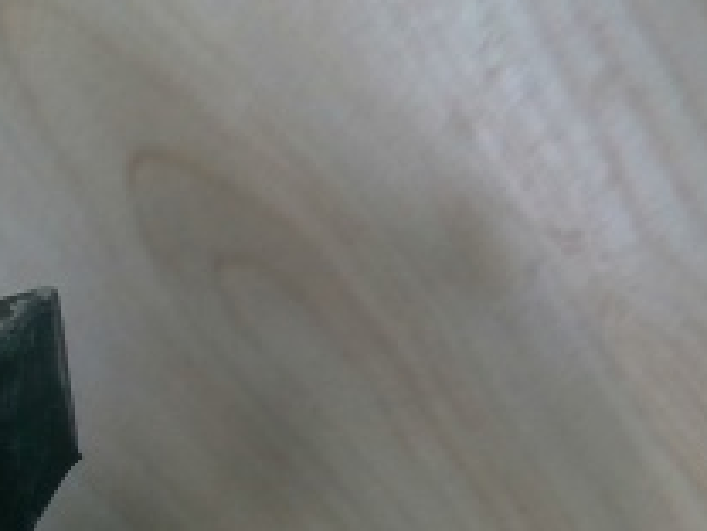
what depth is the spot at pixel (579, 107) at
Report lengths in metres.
About 0.13 m.

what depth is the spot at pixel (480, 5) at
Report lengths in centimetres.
About 12 cm.

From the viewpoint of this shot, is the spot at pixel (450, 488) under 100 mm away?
No.

